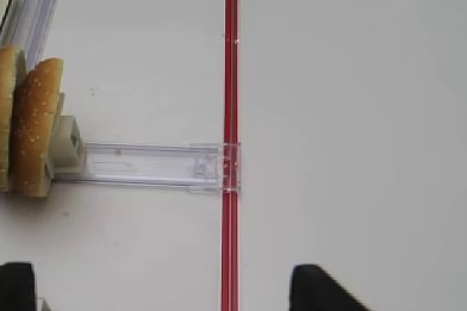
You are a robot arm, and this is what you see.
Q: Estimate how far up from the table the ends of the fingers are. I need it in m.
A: 0.221 m
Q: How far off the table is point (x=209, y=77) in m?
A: 0.000 m
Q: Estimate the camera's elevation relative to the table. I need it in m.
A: 0.336 m
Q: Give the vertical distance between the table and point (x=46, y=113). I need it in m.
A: 0.078 m
